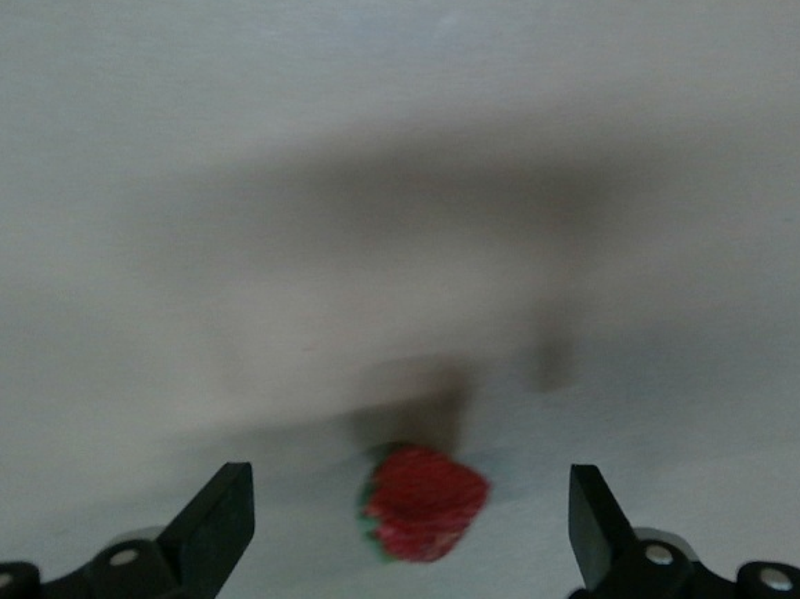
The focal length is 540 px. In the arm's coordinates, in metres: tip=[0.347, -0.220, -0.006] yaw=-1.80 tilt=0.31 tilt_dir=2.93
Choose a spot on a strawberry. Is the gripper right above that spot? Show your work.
Strawberry: pixel (424, 496)
Spot straight below the gripper: (412, 476)
Offset right in the picture ≈ 0.004 m
Offset up in the picture ≈ 0.008 m, after correcting for the viewing angle (in raw pixels, the point is below the landing spot)
Picture right, in the arm's axes = (cos(yaw), sin(yaw)) = (cos(-1.80), sin(-1.80)) = (-0.227, -0.974)
Picture up, in the arm's axes = (-sin(yaw), cos(yaw)) = (0.974, -0.227)
Move = offset right × picture right + offset up × picture up = 0.004 × (-0.227, -0.974) + 0.008 × (0.974, -0.227) = (0.007, -0.006) m
Target = tip + move = (0.347, -0.220) + (0.007, -0.006) = (0.354, -0.226) m
Length of the move = √(0.007² + (-0.006)²) = 0.009 m
Lined up (within 0.02 m)? 0.009 < 0.02, so yes
